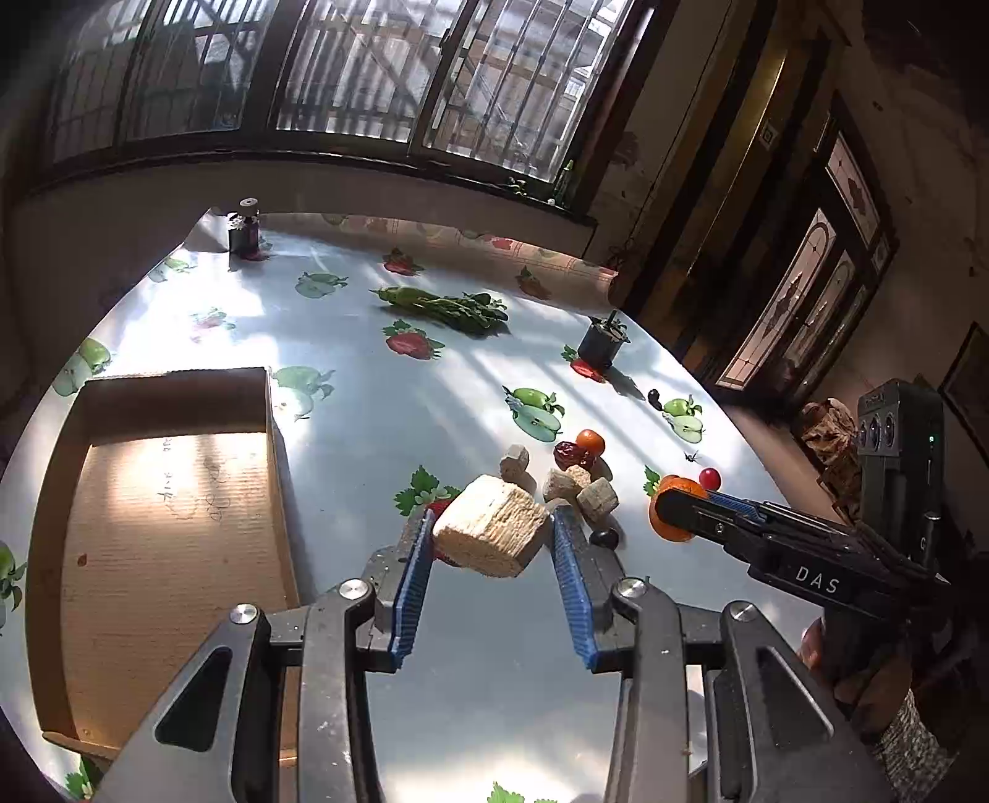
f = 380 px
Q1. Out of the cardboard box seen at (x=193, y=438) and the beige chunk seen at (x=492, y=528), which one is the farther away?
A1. cardboard box

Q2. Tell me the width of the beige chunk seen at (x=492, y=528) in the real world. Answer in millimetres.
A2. 29

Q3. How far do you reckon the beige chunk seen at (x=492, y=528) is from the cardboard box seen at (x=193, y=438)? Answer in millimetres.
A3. 285

